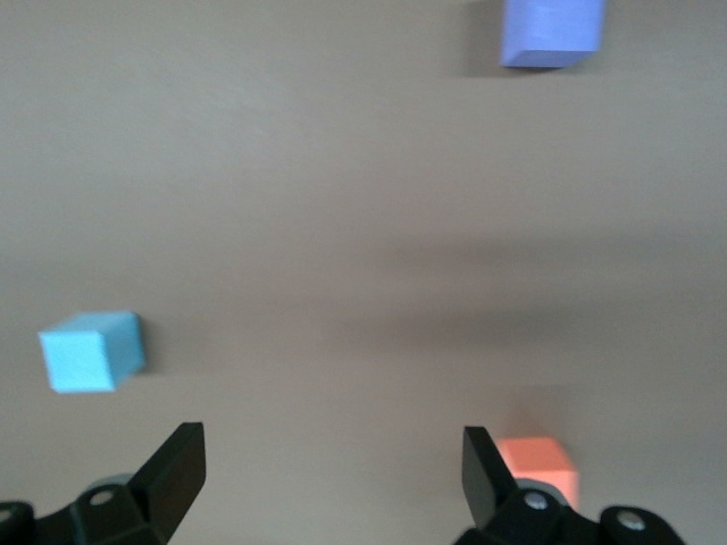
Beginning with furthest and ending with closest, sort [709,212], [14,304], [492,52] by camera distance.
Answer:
[14,304], [709,212], [492,52]

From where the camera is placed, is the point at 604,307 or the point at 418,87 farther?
the point at 604,307

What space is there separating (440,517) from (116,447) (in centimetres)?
39.1

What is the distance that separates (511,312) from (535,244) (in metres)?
0.07

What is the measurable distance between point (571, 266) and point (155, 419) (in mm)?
487

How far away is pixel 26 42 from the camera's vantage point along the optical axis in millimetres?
408

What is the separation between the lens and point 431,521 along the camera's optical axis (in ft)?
1.72

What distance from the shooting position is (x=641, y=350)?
0.47m

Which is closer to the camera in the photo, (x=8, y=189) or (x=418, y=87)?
(x=418, y=87)

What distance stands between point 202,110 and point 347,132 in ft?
0.46

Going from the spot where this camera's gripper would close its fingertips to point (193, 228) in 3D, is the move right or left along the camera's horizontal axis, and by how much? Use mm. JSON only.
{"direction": "left", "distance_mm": 165}

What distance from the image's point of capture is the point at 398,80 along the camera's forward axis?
0.41 m

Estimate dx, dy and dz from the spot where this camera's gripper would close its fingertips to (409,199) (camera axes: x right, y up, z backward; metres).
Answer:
(0.053, 0.134, -0.271)

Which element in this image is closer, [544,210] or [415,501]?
[544,210]

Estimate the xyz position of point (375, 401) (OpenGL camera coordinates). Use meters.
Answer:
(0.010, -0.141, -0.488)

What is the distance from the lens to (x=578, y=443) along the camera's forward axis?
0.49 metres

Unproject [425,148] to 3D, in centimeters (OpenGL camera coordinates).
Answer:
(5.7, 12.1, -42.2)

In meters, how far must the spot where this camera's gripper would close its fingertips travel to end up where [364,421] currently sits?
0.35

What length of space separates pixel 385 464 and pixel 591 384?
0.25m

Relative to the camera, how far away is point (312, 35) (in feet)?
1.31

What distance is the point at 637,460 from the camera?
1.631 ft

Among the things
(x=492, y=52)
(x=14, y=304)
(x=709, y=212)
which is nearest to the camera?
(x=492, y=52)

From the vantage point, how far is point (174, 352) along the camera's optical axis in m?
0.48

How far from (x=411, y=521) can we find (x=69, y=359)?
1.360ft

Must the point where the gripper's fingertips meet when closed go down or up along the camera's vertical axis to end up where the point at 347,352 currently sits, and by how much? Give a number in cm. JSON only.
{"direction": "down", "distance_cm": 2.5}

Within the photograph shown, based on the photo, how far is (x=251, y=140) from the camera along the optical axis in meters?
0.42

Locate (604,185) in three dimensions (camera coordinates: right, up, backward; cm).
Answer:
(23.3, 8.7, -42.6)
